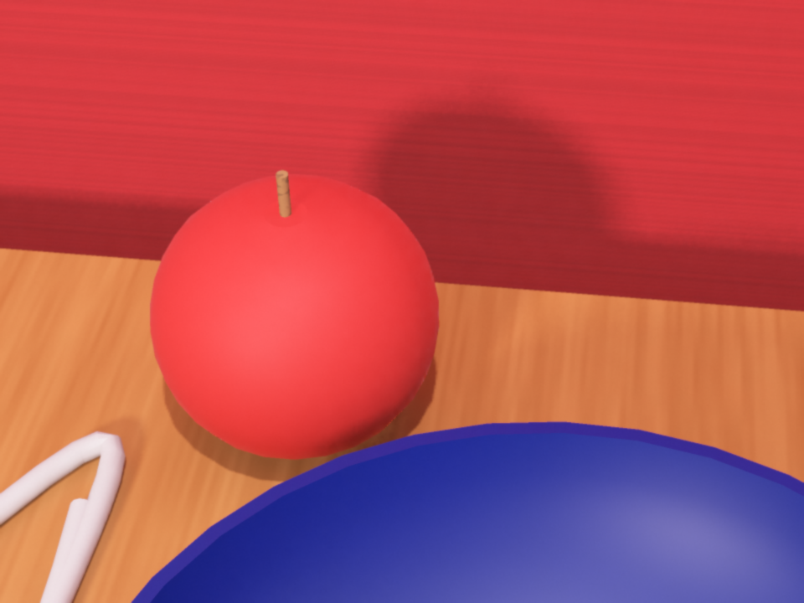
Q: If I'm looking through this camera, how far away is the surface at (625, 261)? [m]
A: 0.454
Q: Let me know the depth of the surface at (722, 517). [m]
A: 0.300
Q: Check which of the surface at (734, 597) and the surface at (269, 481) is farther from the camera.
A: surface at (269, 481)
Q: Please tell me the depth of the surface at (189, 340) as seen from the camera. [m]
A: 0.320
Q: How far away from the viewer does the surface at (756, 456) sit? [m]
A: 0.349
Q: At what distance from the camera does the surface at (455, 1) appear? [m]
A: 0.404
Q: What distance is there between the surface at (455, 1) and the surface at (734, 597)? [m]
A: 0.177
